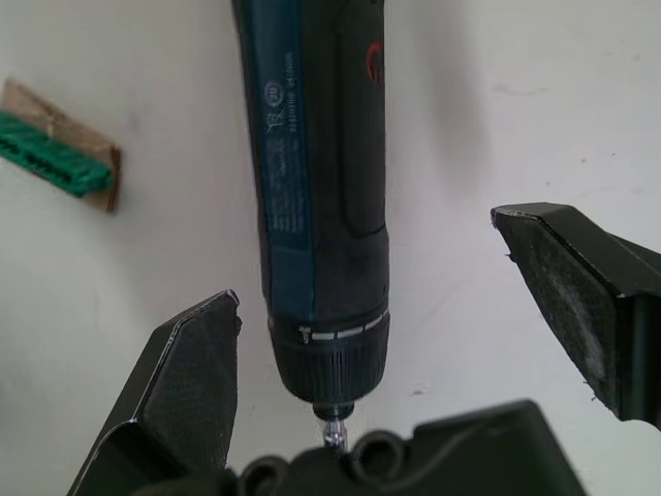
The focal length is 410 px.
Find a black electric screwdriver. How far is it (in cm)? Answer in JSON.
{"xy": [313, 52], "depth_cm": 8.3}
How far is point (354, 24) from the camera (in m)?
0.083
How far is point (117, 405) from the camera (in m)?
0.066
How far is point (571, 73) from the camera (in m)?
0.110
